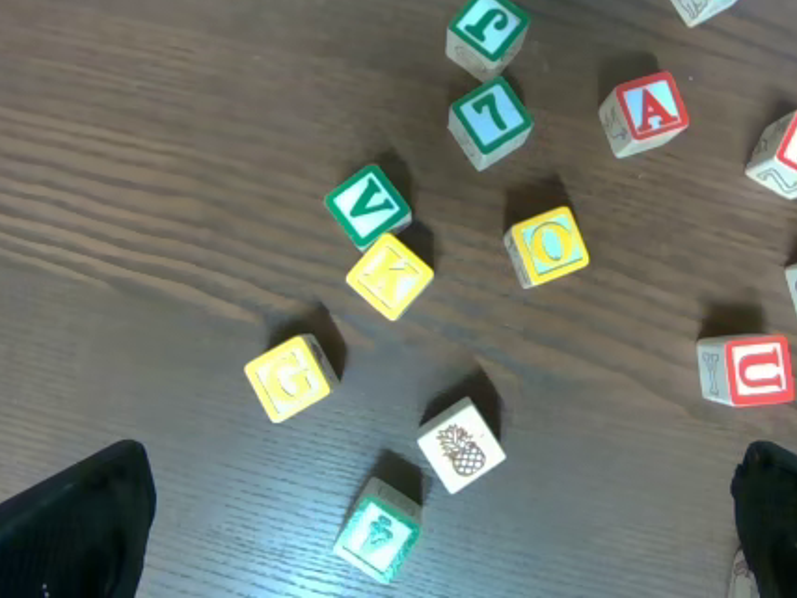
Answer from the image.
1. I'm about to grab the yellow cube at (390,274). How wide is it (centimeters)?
3.0 centimetres
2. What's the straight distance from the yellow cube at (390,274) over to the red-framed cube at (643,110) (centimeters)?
14.4 centimetres
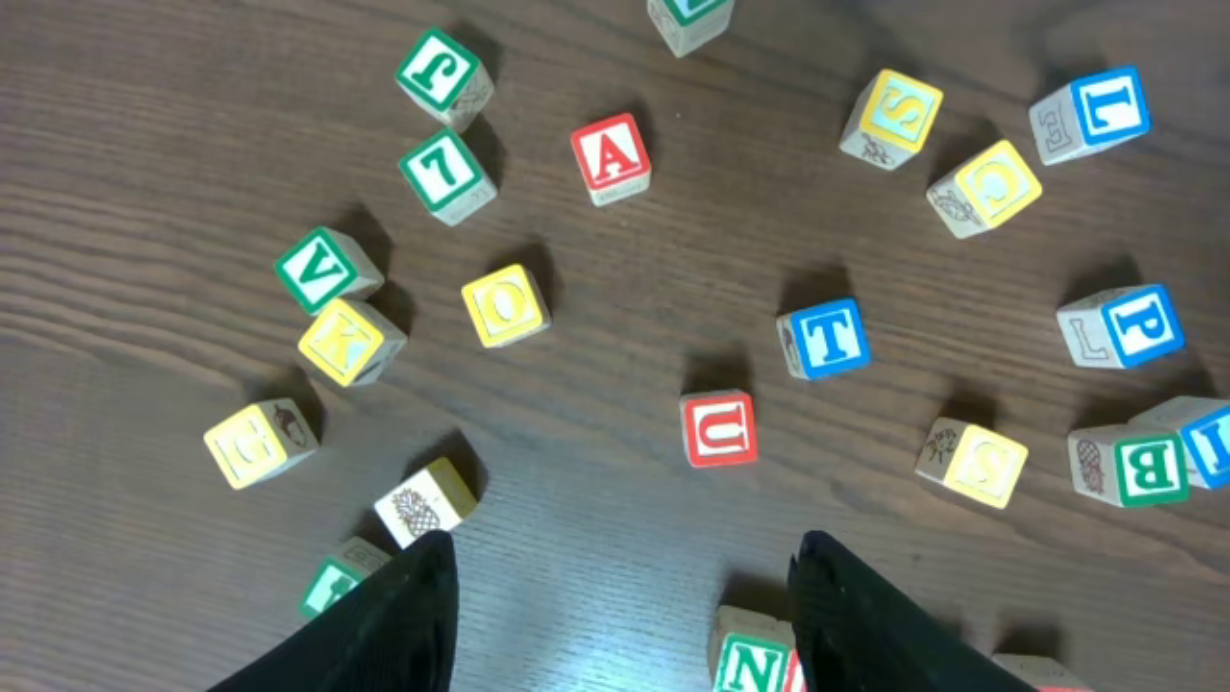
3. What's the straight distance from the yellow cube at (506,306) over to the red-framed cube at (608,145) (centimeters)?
8.5 centimetres
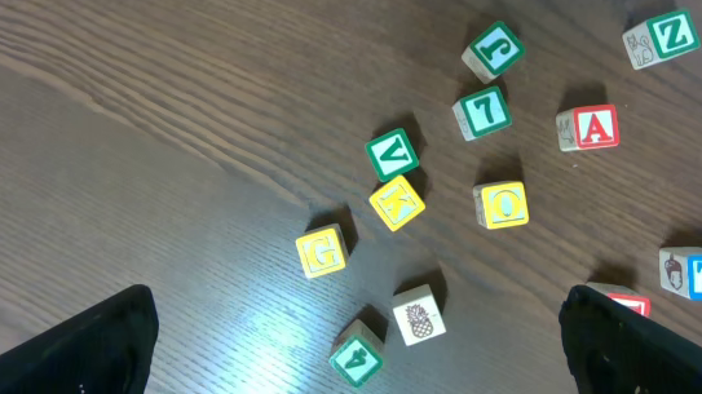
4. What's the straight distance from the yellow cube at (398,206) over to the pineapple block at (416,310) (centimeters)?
7.5 centimetres
